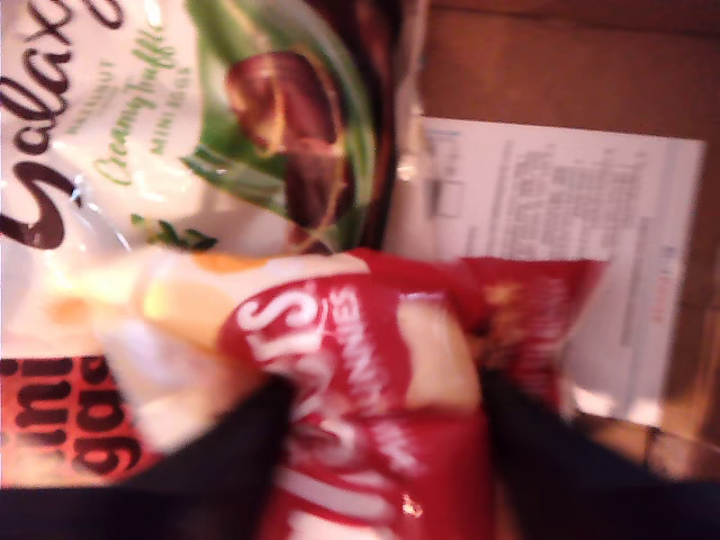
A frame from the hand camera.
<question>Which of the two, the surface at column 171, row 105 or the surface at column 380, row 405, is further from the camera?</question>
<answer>the surface at column 171, row 105</answer>
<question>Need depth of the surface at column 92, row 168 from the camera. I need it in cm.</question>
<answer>approx. 11.8cm</answer>
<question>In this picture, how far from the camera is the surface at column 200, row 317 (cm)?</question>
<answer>approx. 10.9cm</answer>
